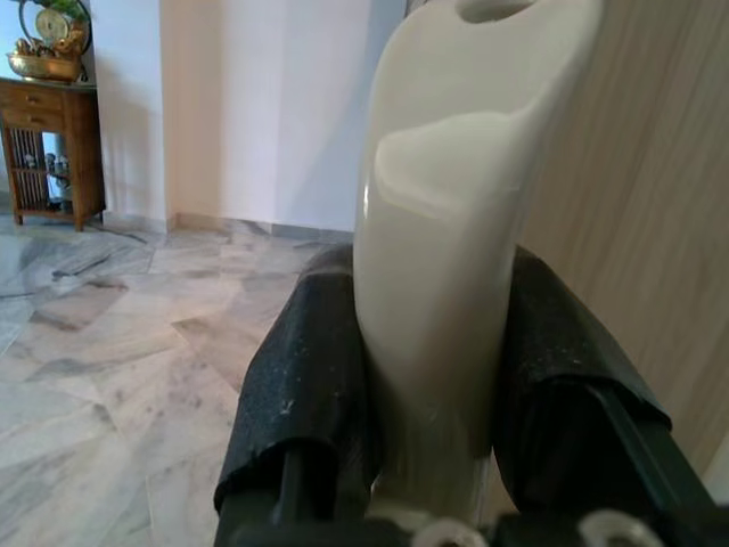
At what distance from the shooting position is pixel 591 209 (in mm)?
520

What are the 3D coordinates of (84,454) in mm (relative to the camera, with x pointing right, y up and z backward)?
(-634, -425, -1044)

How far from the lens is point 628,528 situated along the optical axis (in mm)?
71

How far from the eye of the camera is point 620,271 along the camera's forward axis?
1.786 feet

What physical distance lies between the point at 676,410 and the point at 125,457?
1.08 metres

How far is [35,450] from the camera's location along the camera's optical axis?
103.3 centimetres

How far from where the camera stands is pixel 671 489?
0.08 meters

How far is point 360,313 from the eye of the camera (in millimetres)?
64

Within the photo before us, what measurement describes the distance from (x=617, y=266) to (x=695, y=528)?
0.53 meters

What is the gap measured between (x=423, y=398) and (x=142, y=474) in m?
1.16

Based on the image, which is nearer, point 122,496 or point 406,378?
point 406,378

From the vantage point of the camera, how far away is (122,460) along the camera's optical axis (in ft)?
3.40

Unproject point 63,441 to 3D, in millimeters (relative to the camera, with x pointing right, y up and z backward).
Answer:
(-698, -405, -1068)

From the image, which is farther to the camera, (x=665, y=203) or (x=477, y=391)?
(x=665, y=203)

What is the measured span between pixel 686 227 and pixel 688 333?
140 millimetres

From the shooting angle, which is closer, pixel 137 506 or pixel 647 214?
pixel 647 214

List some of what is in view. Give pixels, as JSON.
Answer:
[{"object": "cream dustpan handle", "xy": [455, 217]}]

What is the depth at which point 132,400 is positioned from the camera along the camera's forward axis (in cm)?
122.7
